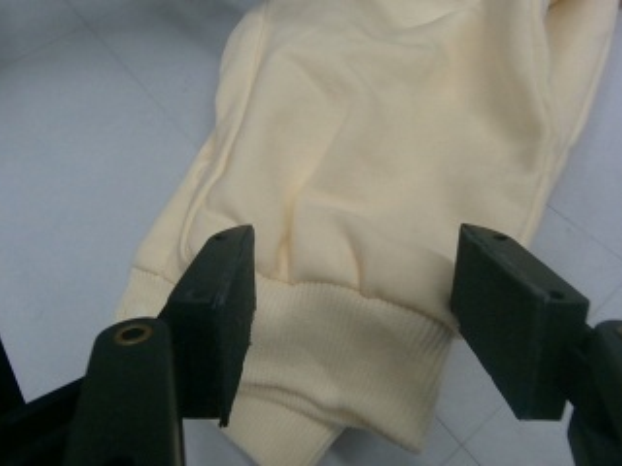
From this vantage point, how far off is point <562, 266>?
a: 158 millimetres
b: 108 millimetres
a: 158 millimetres

Point <374, 158> from point <562, 266>, distance?
a: 82 millimetres
b: 38 millimetres
a: 82 millimetres

How far does point <494, 301> sit from point <261, 113>?
a: 54 millimetres
b: 118 millimetres
c: 258 millimetres
b: 118 millimetres

From the camera, how far is point <255, 47>?
a: 96 millimetres
b: 195 millimetres
b: 195 millimetres

